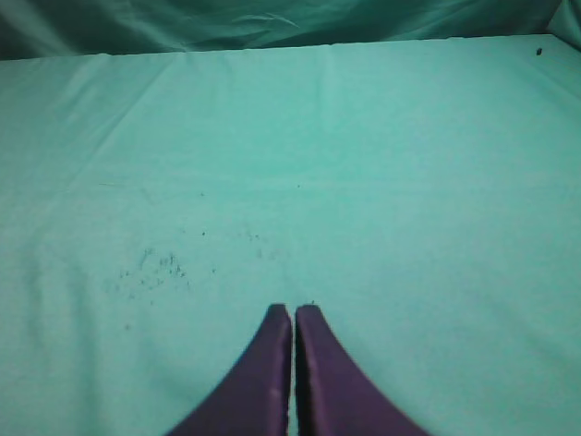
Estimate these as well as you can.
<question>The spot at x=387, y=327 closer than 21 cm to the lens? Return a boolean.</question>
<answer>false</answer>
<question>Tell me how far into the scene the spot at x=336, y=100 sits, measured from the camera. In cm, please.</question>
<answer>approx. 51.4 cm</answer>
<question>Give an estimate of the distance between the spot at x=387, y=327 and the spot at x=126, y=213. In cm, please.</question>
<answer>approx. 24.2 cm</answer>
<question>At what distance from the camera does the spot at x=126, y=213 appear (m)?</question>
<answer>approx. 0.394 m</answer>
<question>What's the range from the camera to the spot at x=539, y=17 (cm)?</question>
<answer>approx. 59.6 cm</answer>
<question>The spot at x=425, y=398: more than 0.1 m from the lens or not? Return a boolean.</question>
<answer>true</answer>
